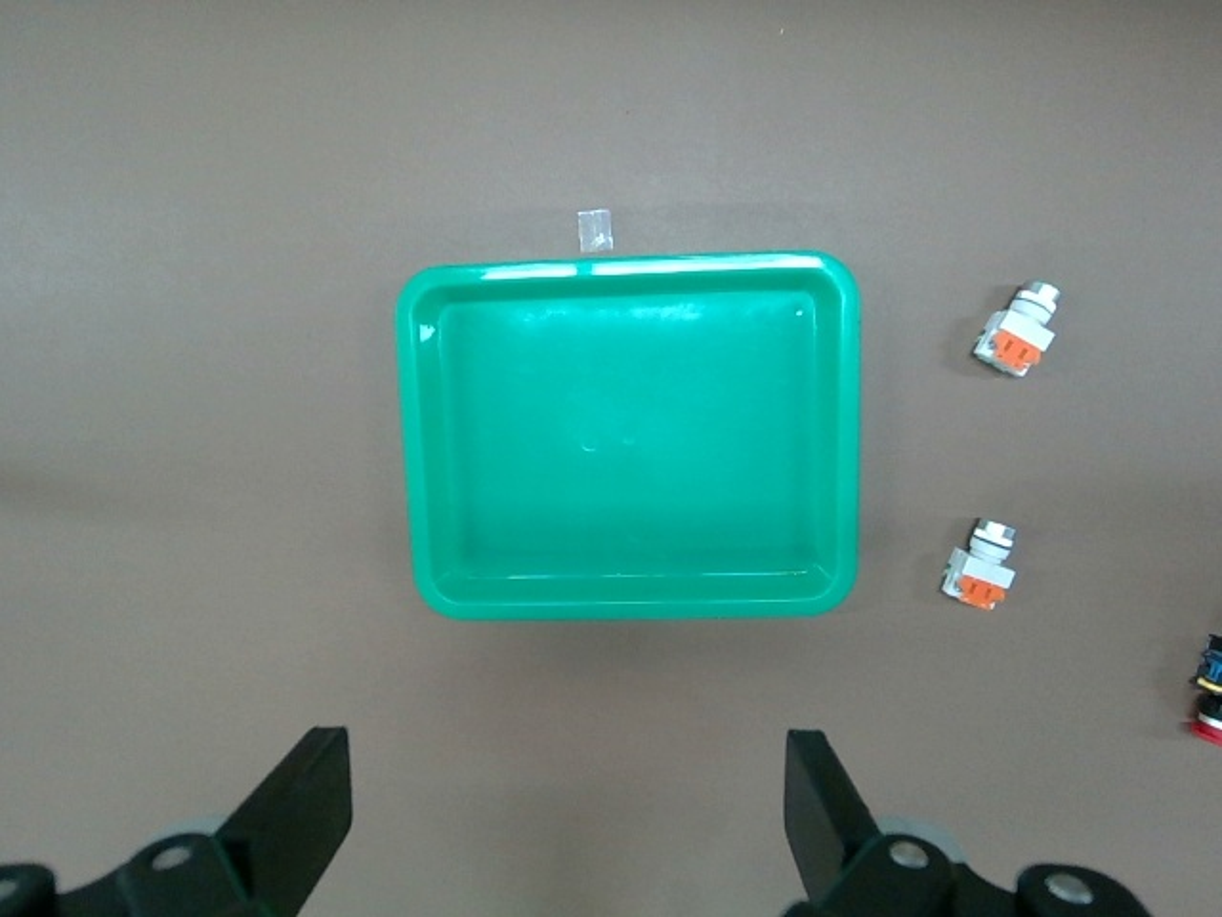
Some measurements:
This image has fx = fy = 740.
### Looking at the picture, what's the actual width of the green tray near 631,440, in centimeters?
33.2 cm

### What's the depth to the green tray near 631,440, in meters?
About 0.574 m from the camera.

